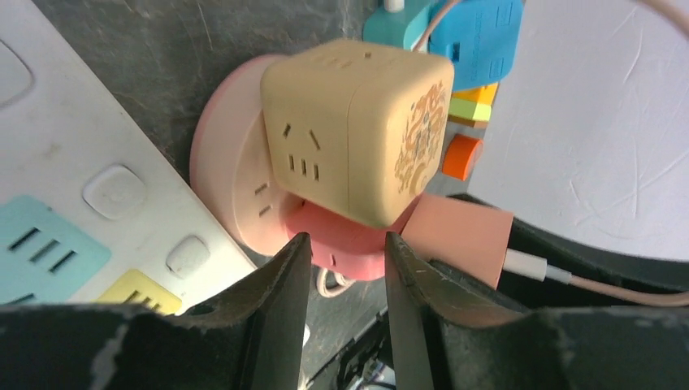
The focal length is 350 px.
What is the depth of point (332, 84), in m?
0.12
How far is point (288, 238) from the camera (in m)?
0.18
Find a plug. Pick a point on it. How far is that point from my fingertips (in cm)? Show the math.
Where the fingertips would meet: at (345, 240), depth ≈ 14.9 cm
Plug: at (355, 95), depth ≈ 10.9 cm
Ahead = object depth - fingertip depth = 10.9 - 14.9 = -4.0 cm
Right of the fingertips ≈ 0.4 cm
Down from the fingertips ≈ -5.0 cm
Straight-line distance = √(ahead² + right² + down²) = √((-4.0)² + 0.4² + (-5.0)²) = 6.4 cm
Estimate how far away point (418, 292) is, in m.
0.08
